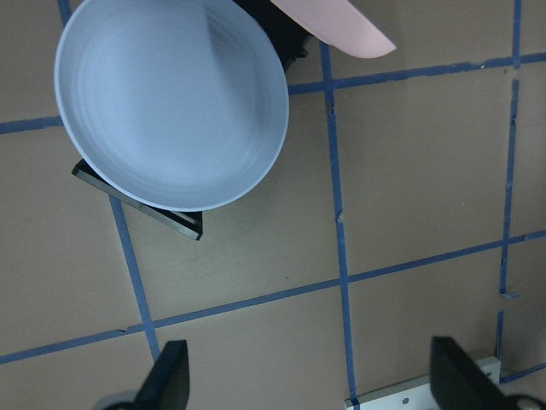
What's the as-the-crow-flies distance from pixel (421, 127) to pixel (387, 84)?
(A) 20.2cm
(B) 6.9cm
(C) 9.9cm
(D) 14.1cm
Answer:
(B)
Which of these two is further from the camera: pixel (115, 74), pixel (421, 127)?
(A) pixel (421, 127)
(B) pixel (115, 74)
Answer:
(A)
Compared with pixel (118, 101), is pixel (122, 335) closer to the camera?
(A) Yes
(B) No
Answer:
(B)
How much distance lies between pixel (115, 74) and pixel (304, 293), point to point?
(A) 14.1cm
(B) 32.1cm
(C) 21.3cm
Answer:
(B)
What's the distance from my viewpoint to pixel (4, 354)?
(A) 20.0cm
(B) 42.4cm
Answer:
(B)
